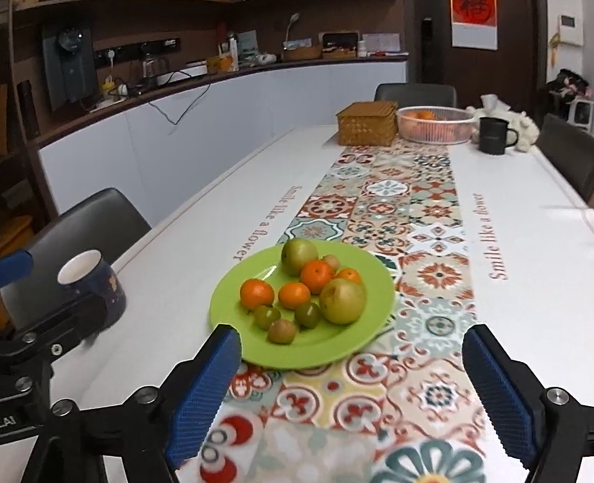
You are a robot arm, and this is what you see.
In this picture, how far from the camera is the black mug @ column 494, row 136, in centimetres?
73.2
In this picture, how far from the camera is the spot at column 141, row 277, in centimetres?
49.2
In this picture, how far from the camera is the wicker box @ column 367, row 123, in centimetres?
87.2
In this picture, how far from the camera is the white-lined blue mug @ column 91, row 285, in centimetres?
36.6
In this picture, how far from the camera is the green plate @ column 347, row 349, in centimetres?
29.9
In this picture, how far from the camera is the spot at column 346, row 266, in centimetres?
41.8
